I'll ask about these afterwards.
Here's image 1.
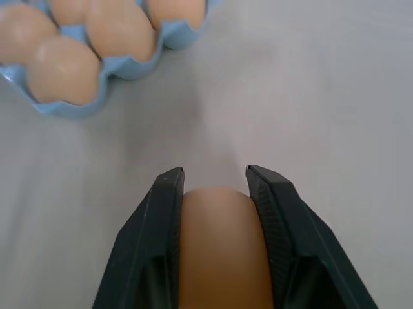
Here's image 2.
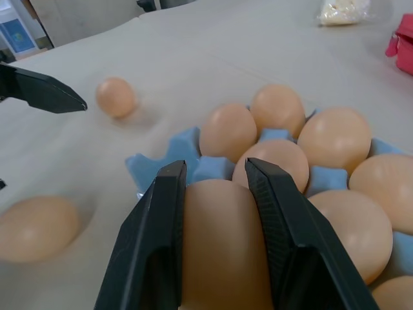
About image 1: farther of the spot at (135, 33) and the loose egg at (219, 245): the spot at (135, 33)
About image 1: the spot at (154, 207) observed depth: 6.7 cm
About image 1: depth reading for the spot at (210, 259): 6.9 cm
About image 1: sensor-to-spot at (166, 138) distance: 14.5 cm
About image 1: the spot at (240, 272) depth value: 6.7 cm
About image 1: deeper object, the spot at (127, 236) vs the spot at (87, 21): the spot at (87, 21)
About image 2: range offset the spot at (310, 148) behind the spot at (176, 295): 8.6 cm
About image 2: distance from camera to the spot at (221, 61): 35.5 cm
